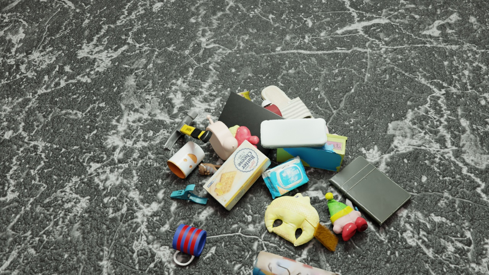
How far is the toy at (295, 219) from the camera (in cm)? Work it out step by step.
Edges: (264, 219), (319, 219)
Physical span parallel to the image plane ~ 16.8 cm
Span in pixels = 319 - 264 = 55 px
Focal length ~ 350 px
Depth = focal length * physical span / span in pixels = 350 * 16.8 / 55 = 106.9 cm
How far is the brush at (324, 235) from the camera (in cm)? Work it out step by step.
Edges: (314, 227), (336, 246)
Physical span parallel to the image plane ~ 8.4 cm
Span in pixels = sqrt((336 - 314)**2 + (246 - 227)**2) = 29 px
Depth = focal length * physical span / span in pixels = 350 * 8.4 / 29 = 101.4 cm
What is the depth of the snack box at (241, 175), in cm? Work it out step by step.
Edges: (260, 150), (215, 199)
Physical span parallel to the image plane ~ 21.0 cm
Span in pixels = sqrt((260 - 215)**2 + (199 - 150)**2) = 67 px
Depth = focal length * physical span / span in pixels = 350 * 21.0 / 67 = 109.7 cm
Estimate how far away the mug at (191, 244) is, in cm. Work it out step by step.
Edges: (182, 223), (182, 266)
Physical span parallel to the image plane ~ 12.3 cm
Span in pixels = 266 - 223 = 43 px
Depth = focal length * physical span / span in pixels = 350 * 12.3 / 43 = 100.1 cm
